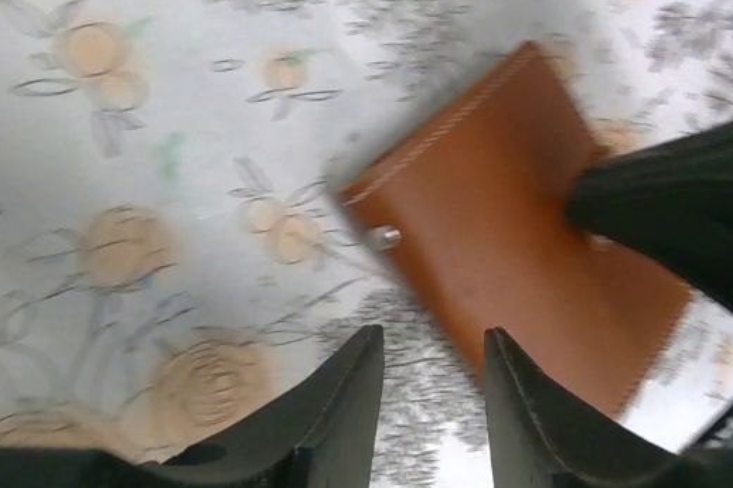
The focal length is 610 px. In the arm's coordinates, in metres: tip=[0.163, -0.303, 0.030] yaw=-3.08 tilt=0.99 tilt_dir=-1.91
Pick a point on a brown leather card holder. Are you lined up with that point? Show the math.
Brown leather card holder: pixel (500, 268)
Where the gripper would land if lowered straight down: (391, 328)
Gap right in the image ≈ 0.026 m
Gap up in the image ≈ 0.016 m
Image right, in the arm's axes = (cos(yaw), sin(yaw)) = (cos(-3.08), sin(-3.08)) = (-0.998, -0.062)
Image up, in the arm's axes = (-sin(yaw), cos(yaw)) = (0.062, -0.998)
Move = gap right × image right + gap up × image up = 0.026 × (-0.998, -0.062) + 0.016 × (0.062, -0.998) = (-0.025, -0.018) m
Target = tip + move = (0.163, -0.303) + (-0.025, -0.018) = (0.138, -0.321) m
Distance to move = √((-0.025)² + (-0.018)²) = 0.031 m
Lined up (within 0.02 m)? 0.031 ≥ 0.02, so no
